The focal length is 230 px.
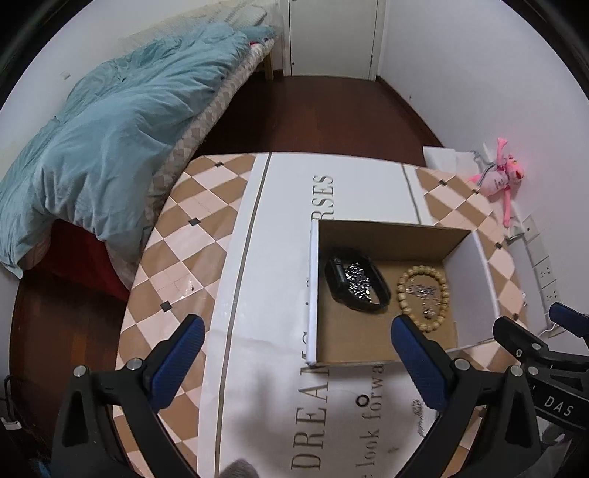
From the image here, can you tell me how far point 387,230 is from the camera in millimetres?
204

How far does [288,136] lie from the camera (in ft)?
3.859

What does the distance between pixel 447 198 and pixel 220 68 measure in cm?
71.9

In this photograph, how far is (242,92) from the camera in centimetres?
162.1

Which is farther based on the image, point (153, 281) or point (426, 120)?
point (426, 120)

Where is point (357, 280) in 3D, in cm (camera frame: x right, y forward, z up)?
(6.6, 22.9, -4.3)

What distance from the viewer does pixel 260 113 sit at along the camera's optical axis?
4.423 ft

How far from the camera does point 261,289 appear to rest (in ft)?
0.777

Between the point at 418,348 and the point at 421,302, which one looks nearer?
the point at 418,348

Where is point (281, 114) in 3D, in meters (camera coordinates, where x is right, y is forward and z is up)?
(-0.090, 1.334, 0.826)

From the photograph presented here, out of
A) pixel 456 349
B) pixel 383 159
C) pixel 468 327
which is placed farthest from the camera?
pixel 383 159

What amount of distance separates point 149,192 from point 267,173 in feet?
0.725

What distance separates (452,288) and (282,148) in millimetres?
1059

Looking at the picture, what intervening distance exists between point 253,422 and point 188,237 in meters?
0.232

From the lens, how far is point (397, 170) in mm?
342

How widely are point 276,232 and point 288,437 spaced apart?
0.230 meters

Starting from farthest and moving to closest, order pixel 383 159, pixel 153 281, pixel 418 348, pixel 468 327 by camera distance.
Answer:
pixel 383 159
pixel 153 281
pixel 468 327
pixel 418 348

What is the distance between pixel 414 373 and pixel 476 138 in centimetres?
118.1

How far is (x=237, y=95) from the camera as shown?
1.582 metres

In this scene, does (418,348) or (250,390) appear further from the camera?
(250,390)

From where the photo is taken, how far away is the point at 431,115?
3.593 ft

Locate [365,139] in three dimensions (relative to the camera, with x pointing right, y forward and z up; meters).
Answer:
(0.401, 1.164, 0.574)

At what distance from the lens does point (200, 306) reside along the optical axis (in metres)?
0.226
